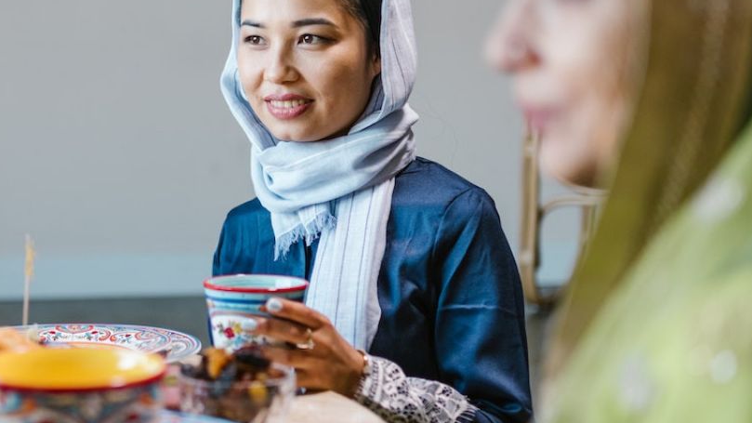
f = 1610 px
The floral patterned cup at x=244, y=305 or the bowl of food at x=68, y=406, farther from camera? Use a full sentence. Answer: Of the pair the floral patterned cup at x=244, y=305 and the bowl of food at x=68, y=406, the one farther out is the floral patterned cup.
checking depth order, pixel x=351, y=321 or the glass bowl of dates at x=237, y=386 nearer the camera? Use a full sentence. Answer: From the camera's viewpoint, the closer of pixel x=351, y=321 and the glass bowl of dates at x=237, y=386 is the glass bowl of dates at x=237, y=386.
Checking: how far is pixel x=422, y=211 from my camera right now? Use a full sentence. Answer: The distance between the lens and pixel x=422, y=211 is 2.02 meters.
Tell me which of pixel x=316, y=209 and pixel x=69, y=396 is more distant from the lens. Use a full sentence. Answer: Of pixel x=316, y=209 and pixel x=69, y=396, the one sitting further away is pixel x=316, y=209.
